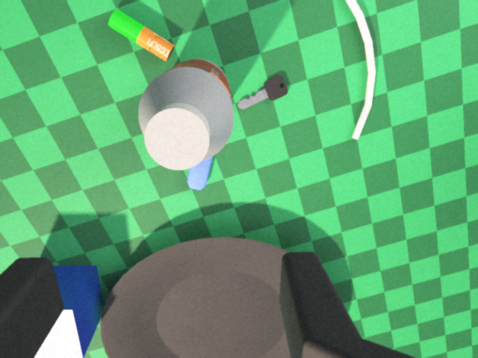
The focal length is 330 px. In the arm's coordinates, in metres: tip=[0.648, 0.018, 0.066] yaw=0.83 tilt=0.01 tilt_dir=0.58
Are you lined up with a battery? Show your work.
Battery: pixel (140, 34)
Spot straight below the gripper: (195, 163)
Offset right in the image ~ -0.050 m
Offset up in the image ~ 0.058 m
Image right, in the arm's axes = (cos(yaw), sin(yaw)) = (cos(0.83), sin(0.83)) = (0.675, 0.738)
Image up, in the arm's axes = (-sin(yaw), cos(yaw)) = (-0.738, 0.675)
Move = offset right * image right + offset up * image up = -0.050 * (0.675, 0.738) + 0.058 * (-0.738, 0.675) = (-0.077, 0.002) m
Target = tip + move = (0.648, 0.018) + (-0.077, 0.002) = (0.571, 0.020) m
Length of the move = sqrt((-0.077)**2 + 0.002**2) = 0.077 m
Lined up (within 0.02 m)? 0.077 >= 0.02, so no
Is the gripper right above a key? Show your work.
Key: pixel (267, 92)
Spot straight below the gripper: (195, 163)
Offset right in the image ~ 0.051 m
Offset up in the image ~ 0.012 m
Image right, in the arm's axes = (cos(yaw), sin(yaw)) = (cos(0.83), sin(0.83)) = (0.675, 0.738)
Image up, in the arm's axes = (-sin(yaw), cos(yaw)) = (-0.738, 0.675)
Move = offset right * image right + offset up * image up = 0.051 * (0.675, 0.738) + 0.012 * (-0.738, 0.675) = (0.026, 0.046) m
Target = tip + move = (0.648, 0.018) + (0.026, 0.046) = (0.674, 0.064) m
Length of the move = sqrt(0.026**2 + 0.046**2) = 0.053 m
Lined up (within 0.02 m)? 0.053 >= 0.02, so no
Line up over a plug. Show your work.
Plug: pixel (199, 174)
Spot straight below the gripper: (195, 163)
Offset right in the image ~ -0.010 m
Offset up in the image ~ -0.063 m
Image right, in the arm's axes = (cos(yaw), sin(yaw)) = (cos(0.83), sin(0.83)) = (0.675, 0.738)
Image up, in the arm's axes = (-sin(yaw), cos(yaw)) = (-0.738, 0.675)
Move = offset right * image right + offset up * image up = -0.010 * (0.675, 0.738) + (-0.063) * (-0.738, 0.675) = (0.040, -0.050) m
Target = tip + move = (0.648, 0.018) + (0.040, -0.050) = (0.688, -0.032) m
Length of the move = sqrt(0.040**2 + (-0.050)**2) = 0.064 m
Lined up before the move (within 0.02 m)? 0.064 >= 0.02, so no
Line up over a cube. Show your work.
Cube: pixel (75, 313)
Spot straight below the gripper: (195, 163)
Offset right in the image ~ -0.126 m
Offset up in the image ~ -0.181 m
Image right, in the arm's axes = (cos(yaw), sin(yaw)) = (cos(0.83), sin(0.83)) = (0.675, 0.738)
Image up, in the arm's axes = (-sin(yaw), cos(yaw)) = (-0.738, 0.675)
Move = offset right * image right + offset up * image up = -0.126 * (0.675, 0.738) + (-0.181) * (-0.738, 0.675) = (0.049, -0.215) m
Target = tip + move = (0.648, 0.018) + (0.049, -0.215) = (0.697, -0.197) m
Length of the move = sqrt(0.049**2 + (-0.215)**2) = 0.221 m
Lined up before the move (within 0.02 m)? 0.221 >= 0.02, so no
